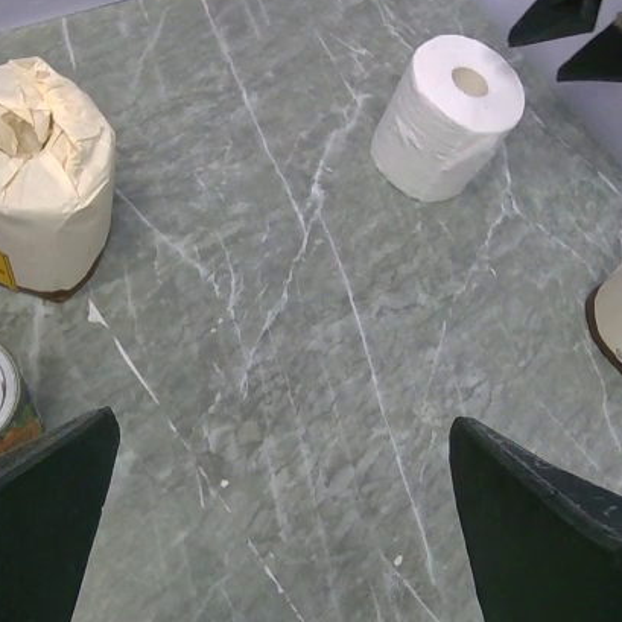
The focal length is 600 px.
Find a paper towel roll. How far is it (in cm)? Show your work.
Pixel: (460, 96)
Edge pixels: (393, 182), (494, 50)
Size in the image = sqrt((494 - 393)**2 + (182 - 50)**2) = 166 px
Physical size ~ 14.6 cm
Depth = focal length * physical size / size in the image = 600 * 14.6 / 166 = 52.8 cm
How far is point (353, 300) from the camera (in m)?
0.52
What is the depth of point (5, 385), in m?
0.32
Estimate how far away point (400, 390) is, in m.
0.50
